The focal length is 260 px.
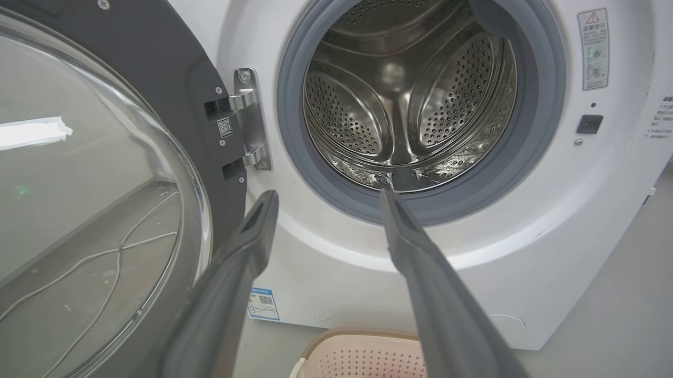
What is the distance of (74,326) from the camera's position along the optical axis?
0.723ft

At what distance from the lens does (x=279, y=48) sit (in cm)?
30.7

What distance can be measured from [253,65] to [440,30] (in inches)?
19.30

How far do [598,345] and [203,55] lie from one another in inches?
34.06

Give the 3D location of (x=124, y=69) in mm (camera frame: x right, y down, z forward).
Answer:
(-169, -92, 203)

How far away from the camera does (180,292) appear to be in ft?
0.81

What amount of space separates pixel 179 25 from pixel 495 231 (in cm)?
46.6

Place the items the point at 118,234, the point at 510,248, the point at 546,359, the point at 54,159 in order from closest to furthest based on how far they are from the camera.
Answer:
the point at 54,159
the point at 118,234
the point at 510,248
the point at 546,359

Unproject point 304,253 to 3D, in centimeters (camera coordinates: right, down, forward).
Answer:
(-5.1, 12.0, 44.4)

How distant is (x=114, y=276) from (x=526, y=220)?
0.50 metres

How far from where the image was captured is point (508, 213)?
0.37 m

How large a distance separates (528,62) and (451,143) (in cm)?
44.3

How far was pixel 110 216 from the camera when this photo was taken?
0.22m

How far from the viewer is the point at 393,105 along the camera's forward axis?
0.69 m

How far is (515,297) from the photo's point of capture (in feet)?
1.39

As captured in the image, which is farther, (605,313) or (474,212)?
(605,313)

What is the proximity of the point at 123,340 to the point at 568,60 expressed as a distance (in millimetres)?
531

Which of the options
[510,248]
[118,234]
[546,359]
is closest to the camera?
[118,234]

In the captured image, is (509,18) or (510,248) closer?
(509,18)

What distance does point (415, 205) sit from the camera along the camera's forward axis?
411mm

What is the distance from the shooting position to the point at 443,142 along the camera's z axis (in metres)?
0.73

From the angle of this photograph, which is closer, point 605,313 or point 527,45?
point 527,45

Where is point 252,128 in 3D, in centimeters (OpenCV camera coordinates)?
(-11.3, -7.4, 35.7)
